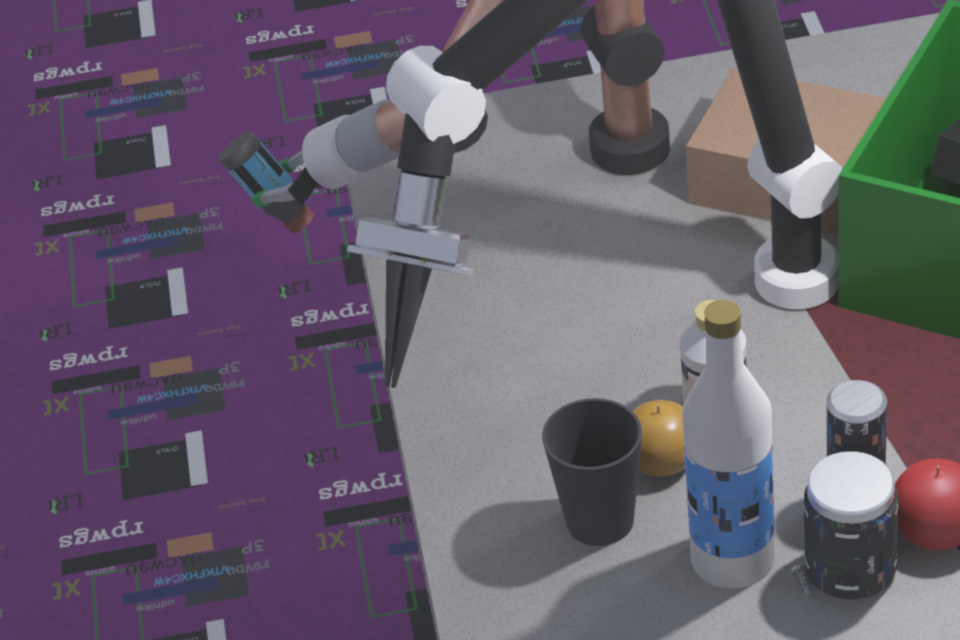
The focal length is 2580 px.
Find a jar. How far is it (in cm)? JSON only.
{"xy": [850, 525], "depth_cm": 221.1}
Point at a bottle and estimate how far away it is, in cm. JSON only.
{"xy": [728, 461], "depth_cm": 219.1}
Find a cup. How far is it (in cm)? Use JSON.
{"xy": [595, 467], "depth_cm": 226.7}
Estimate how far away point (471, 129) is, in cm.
232.3
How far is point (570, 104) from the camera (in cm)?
283.7
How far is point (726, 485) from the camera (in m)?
2.211
